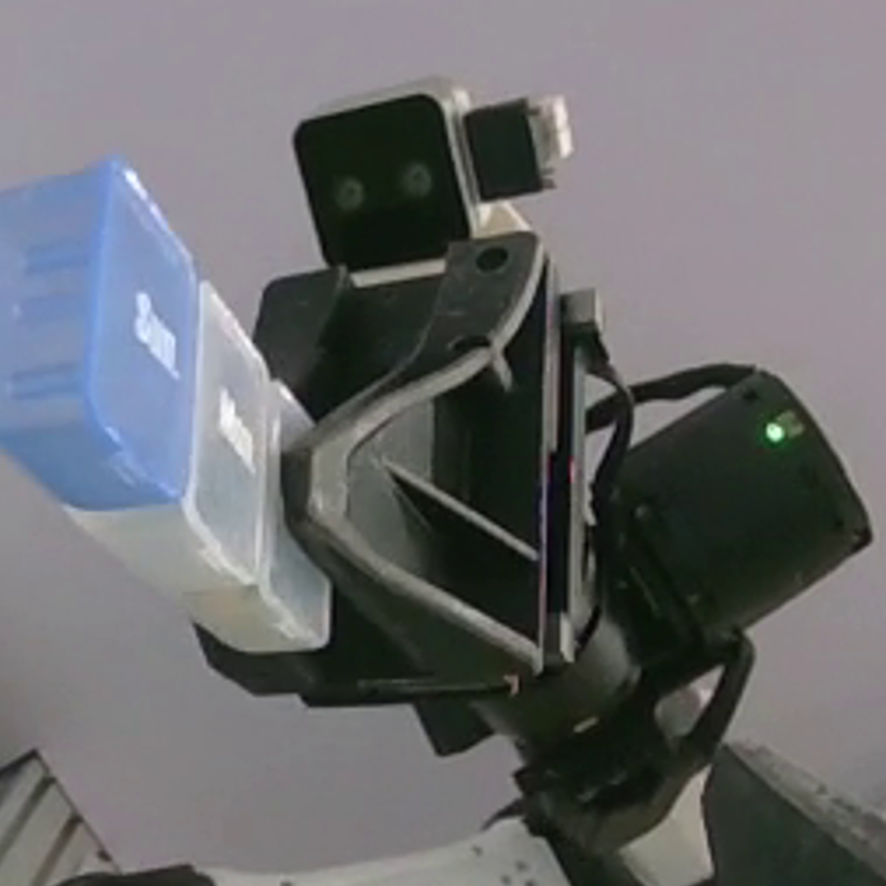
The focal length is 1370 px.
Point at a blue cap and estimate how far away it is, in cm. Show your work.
Pixel: (78, 288)
Opposite edges: (75, 176), (75, 506)
Size in pixels = 506 - 176 = 330 px
Real size ≈ 4.1 cm
Distance = focal length * real size / size in pixels = 1370 * 4.1 / 330 = 17.0 cm
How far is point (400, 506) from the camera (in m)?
0.254
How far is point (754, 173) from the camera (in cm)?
73.6
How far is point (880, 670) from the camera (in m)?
0.800
